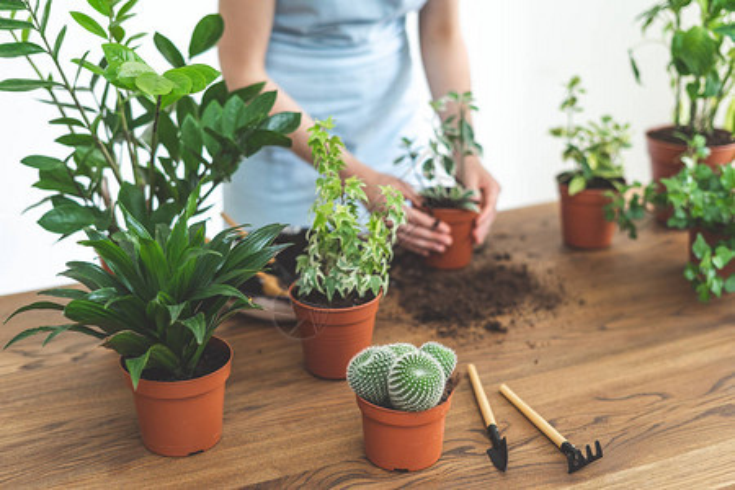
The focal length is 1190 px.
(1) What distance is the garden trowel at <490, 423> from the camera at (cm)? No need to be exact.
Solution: About 134 centimetres.
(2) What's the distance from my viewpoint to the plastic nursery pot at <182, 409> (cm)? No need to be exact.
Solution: About 129 centimetres.
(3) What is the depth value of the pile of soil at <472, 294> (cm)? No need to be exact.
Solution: About 168 centimetres.
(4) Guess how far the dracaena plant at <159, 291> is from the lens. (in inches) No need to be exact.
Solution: About 49 inches.
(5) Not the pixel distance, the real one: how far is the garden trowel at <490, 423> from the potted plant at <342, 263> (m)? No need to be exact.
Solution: About 0.26 metres.
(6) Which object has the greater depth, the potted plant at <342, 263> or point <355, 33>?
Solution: Point <355, 33>.
